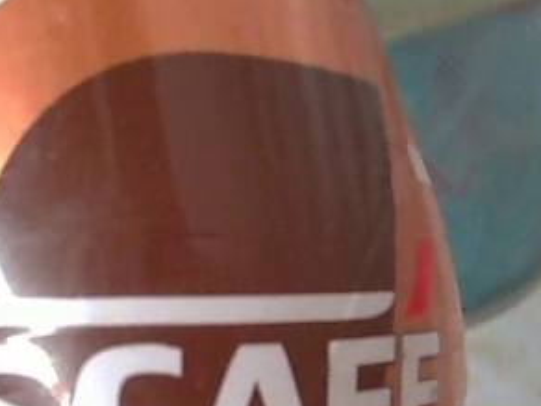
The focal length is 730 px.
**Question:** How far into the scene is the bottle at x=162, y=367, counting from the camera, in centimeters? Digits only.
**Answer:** 5.1

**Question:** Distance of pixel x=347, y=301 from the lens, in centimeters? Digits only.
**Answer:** 5.8

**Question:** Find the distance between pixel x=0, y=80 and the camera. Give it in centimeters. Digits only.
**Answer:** 5.7

